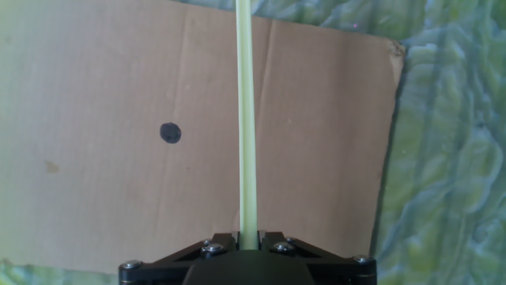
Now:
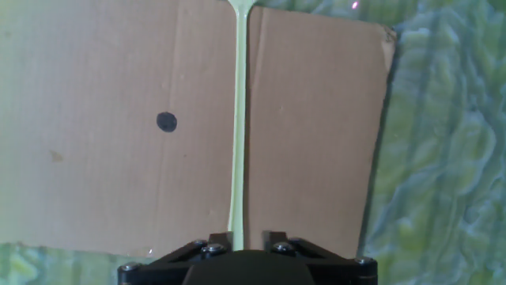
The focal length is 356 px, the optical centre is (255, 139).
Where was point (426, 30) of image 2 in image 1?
[433, 45]
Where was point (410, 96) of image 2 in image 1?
[418, 111]
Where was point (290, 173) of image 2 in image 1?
[297, 188]
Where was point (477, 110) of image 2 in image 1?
[484, 126]
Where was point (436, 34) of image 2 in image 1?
[443, 50]
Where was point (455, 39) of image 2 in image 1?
[462, 56]
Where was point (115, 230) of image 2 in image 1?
[110, 248]
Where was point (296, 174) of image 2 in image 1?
[302, 189]
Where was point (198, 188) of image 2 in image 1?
[200, 202]
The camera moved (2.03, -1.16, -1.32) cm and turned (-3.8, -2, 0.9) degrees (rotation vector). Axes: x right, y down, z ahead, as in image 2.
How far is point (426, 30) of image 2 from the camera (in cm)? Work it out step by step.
Same point in image 1: (433, 45)
Lens distortion: small
Corrected for the turn = (433, 45) rotated by (3.8, 2, -0.9) degrees = (451, 14)
Shift in x = 451 - 426 = 25 px
Pixels from centre = 451 - 255 = 196 px
Depth = (focal length * move right - pixels from centre * move ahead) / shift = (356 * 2.03 - 196 * (-1.32)) / 25 = (722.68 - (-258.72)) / 25 = 981.4 / 25 = 39.3 cm
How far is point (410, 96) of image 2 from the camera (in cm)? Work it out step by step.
Same point in image 1: (418, 111)
Lens distortion: small
Corrected for the turn = (418, 111) rotated by (3.8, 2, -0.9) degrees = (434, 84)
Shift in x = 434 - 410 = 24 px
Pixels from centre = 434 - 255 = 179 px
Depth = (focal length * move right - pixels from centre * move ahead) / shift = (356 * 2.03 - 179 * (-1.32)) / 24 = (722.68 - (-236.28)) / 24 = 958.96 / 24 = 40.0 cm
